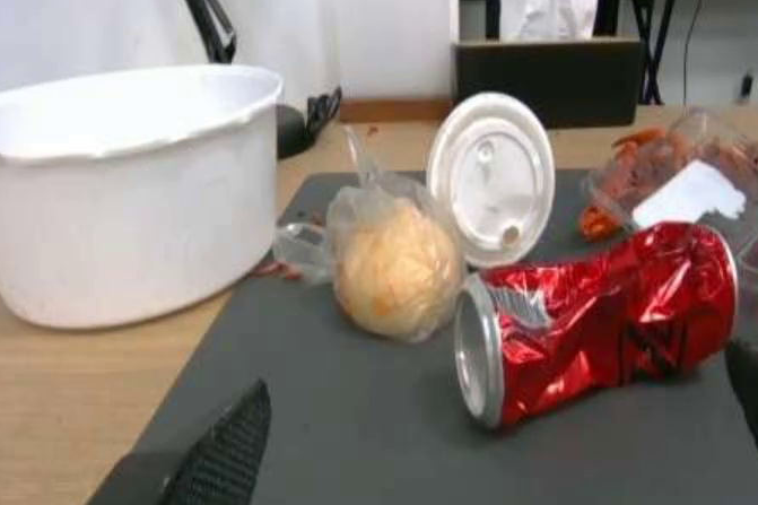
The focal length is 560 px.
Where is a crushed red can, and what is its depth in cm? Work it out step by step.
Position in the image: (548, 333)
Edge pixels: (456, 359), (736, 283)
Size in pixels = √((736 − 456)² + (359 − 283)²) = 290 px
Actual size ≈ 14.0 cm
Distance from the camera = focal length × actual size ÷ size in pixels = 560 × 14.0 ÷ 290 = 27.0 cm
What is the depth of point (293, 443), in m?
0.266
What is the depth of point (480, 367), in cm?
26.0
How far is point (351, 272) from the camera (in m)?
0.327
